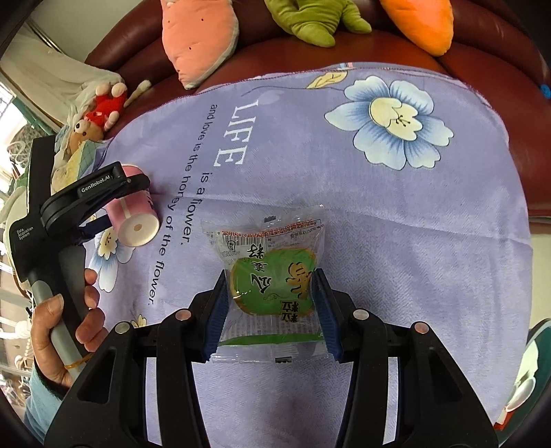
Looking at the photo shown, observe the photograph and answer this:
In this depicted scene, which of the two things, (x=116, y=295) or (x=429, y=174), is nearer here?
(x=429, y=174)

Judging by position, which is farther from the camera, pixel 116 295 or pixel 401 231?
pixel 116 295

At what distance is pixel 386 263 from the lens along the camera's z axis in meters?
0.129

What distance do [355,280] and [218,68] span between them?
62.6 centimetres

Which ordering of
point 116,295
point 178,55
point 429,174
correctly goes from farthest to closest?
point 178,55 > point 116,295 > point 429,174

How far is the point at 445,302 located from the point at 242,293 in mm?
138

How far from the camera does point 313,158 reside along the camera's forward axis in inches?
7.08

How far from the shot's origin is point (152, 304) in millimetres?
184

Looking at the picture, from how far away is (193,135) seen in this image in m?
0.254

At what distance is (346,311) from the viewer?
7.7 cm

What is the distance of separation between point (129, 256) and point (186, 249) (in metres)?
0.102

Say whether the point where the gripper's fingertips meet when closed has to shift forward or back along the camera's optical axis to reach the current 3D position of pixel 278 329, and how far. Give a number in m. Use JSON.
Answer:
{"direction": "back", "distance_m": 0.026}

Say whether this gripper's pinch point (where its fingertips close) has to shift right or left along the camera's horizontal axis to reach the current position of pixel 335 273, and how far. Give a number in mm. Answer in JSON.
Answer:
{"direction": "right", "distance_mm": 43}

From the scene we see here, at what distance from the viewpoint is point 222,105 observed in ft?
0.842

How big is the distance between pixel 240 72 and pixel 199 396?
579 millimetres

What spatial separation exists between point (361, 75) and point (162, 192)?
11.28 inches

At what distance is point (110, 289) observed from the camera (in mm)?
217

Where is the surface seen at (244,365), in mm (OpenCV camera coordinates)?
(-21, 111, 137)

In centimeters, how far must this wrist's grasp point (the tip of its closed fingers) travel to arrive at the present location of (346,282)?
5.0

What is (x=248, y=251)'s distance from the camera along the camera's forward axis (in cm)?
11.7

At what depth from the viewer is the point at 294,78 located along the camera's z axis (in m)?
0.230

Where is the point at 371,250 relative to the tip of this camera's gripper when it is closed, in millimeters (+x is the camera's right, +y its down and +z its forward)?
(68, -17, 7)

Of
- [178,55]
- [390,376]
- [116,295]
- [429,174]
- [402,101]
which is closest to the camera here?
[390,376]

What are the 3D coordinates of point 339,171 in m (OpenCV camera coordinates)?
(0.056, -0.042, 0.167)

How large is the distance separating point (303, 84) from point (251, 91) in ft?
0.233

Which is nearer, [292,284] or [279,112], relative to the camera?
[292,284]

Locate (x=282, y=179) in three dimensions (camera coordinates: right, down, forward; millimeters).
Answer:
(9, -38, 184)
